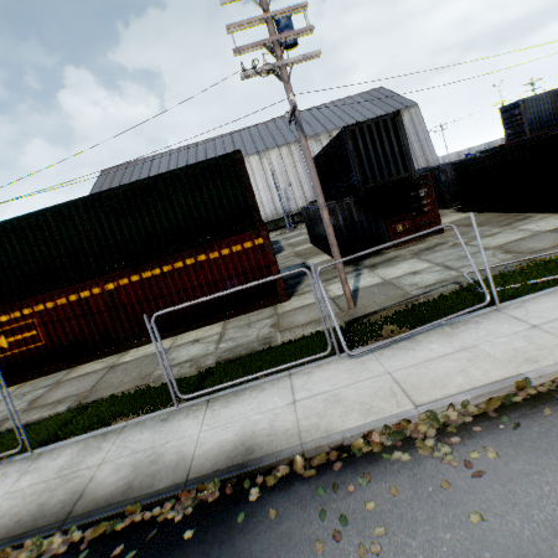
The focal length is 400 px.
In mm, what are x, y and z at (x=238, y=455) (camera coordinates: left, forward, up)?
(645, 6564, -2805)

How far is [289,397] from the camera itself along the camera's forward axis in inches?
312

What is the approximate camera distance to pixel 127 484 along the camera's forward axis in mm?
6770

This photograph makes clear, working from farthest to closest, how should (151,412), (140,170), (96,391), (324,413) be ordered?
(140,170) → (96,391) → (151,412) → (324,413)

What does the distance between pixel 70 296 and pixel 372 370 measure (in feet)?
39.7

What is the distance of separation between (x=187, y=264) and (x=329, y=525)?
37.5 feet

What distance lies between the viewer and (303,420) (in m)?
6.95

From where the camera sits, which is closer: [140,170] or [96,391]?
[96,391]

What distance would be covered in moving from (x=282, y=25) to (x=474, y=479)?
451 inches

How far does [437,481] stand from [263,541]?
2.25 m

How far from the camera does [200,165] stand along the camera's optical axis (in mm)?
14368

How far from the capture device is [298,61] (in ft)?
35.7

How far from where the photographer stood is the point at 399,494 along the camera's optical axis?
5076 mm

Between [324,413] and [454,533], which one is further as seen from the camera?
[324,413]

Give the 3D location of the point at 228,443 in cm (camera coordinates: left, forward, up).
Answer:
(86, 700, -279)

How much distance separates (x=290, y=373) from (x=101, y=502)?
13.6 feet

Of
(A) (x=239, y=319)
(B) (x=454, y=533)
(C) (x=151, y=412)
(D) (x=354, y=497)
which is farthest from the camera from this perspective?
(A) (x=239, y=319)

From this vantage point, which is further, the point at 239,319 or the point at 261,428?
the point at 239,319

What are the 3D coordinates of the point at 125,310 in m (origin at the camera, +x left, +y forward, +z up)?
(5.83, 15.26, -1.16)

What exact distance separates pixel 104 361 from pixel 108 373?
6.33ft

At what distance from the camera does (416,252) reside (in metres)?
16.9

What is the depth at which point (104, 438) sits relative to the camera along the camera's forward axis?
869 cm
